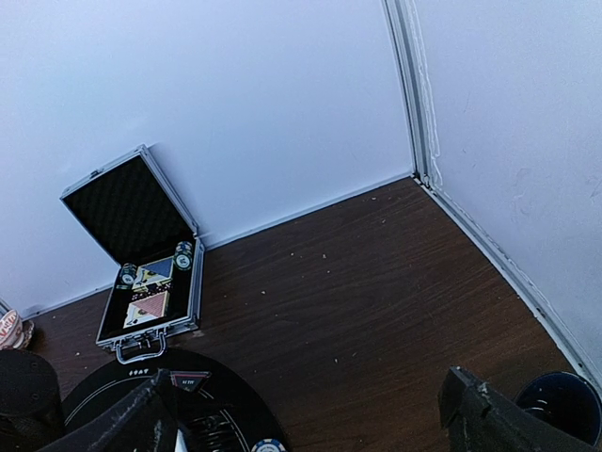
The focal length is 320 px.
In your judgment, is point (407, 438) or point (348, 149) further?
point (348, 149)

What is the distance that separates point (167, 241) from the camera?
0.607m

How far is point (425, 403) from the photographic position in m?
0.285

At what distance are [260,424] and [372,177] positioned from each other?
48.8 centimetres

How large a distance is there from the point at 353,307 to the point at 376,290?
0.133ft

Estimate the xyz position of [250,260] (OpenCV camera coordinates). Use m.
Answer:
(-0.097, 0.066, 0.559)

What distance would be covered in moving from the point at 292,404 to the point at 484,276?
29.8cm

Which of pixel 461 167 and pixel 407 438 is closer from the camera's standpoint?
pixel 407 438

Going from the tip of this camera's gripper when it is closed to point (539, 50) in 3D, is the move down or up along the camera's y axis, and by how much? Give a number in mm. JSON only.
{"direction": "up", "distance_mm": 233}

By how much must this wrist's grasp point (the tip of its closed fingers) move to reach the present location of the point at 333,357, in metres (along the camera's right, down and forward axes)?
(0.032, 0.109, 0.274)

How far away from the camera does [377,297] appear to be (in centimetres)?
41.8

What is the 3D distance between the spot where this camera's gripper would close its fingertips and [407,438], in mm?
257

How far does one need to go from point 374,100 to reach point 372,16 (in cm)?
15.4

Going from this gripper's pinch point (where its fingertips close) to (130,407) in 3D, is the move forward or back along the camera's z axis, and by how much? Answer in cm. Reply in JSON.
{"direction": "back", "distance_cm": 2.6}

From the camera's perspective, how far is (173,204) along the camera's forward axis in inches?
21.90

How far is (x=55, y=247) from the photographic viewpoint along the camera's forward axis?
1.878ft

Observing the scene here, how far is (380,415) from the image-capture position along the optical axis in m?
0.291

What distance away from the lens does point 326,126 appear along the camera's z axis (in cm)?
55.6

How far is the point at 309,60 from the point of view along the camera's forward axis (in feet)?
1.590

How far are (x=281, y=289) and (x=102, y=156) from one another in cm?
40.6

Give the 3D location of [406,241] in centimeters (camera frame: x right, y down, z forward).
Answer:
(15.8, 2.9, 48.1)

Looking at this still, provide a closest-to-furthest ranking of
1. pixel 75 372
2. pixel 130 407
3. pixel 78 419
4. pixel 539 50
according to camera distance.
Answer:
pixel 130 407, pixel 539 50, pixel 78 419, pixel 75 372

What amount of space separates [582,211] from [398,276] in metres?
0.262

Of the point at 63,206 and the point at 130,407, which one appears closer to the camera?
the point at 130,407

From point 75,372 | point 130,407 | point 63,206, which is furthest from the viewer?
point 63,206

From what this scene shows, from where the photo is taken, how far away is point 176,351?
0.432 m

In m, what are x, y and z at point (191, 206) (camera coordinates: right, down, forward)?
(-0.221, -0.032, 0.592)
